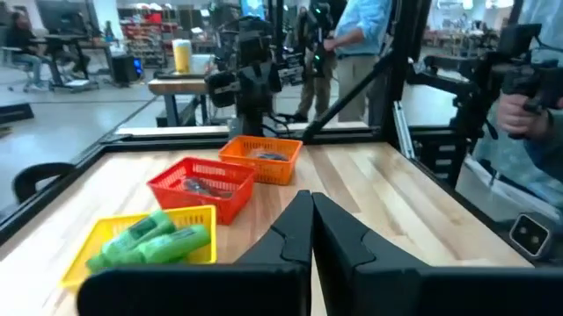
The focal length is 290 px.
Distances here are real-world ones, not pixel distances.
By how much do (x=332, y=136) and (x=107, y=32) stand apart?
15.700ft

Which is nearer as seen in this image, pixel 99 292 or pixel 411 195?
pixel 99 292

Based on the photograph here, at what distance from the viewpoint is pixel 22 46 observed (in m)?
3.915

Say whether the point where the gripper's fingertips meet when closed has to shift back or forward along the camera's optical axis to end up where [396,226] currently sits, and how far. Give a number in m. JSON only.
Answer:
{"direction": "forward", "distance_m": 0.436}

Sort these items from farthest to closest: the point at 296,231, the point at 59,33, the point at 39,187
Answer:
1. the point at 59,33
2. the point at 39,187
3. the point at 296,231

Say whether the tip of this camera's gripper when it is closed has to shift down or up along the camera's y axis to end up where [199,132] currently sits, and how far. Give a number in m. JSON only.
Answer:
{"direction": "up", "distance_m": 0.117}

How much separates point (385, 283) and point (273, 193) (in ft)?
2.077

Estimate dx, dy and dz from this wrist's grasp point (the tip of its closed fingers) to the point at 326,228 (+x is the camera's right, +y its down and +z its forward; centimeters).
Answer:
(0.1, -0.1, -3.4)

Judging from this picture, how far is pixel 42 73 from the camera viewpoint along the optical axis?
4.143 meters

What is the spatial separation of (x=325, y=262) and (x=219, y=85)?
621 mm

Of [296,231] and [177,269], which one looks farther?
[296,231]

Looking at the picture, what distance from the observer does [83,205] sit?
0.628 m

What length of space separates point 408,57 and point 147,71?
4.526 meters

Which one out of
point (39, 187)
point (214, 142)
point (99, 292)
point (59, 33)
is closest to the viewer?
point (99, 292)

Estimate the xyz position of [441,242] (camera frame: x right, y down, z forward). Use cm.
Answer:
(27.6, 14.3, 49.6)

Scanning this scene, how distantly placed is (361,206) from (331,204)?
21.58 inches

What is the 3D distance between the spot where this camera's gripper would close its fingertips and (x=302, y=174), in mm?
661

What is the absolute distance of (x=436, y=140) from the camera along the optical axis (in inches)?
35.81

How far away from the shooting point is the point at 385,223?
556mm

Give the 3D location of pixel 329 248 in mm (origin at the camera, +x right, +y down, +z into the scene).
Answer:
(12, 23, 74)

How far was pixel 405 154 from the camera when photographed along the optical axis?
0.830 meters

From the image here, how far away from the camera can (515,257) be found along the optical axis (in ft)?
1.500

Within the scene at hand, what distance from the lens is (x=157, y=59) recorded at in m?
4.371

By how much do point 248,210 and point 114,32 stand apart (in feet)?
16.107

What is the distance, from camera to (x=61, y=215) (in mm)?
595

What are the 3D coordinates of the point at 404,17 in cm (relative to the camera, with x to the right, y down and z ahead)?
(33.8, -40.3, 79.2)
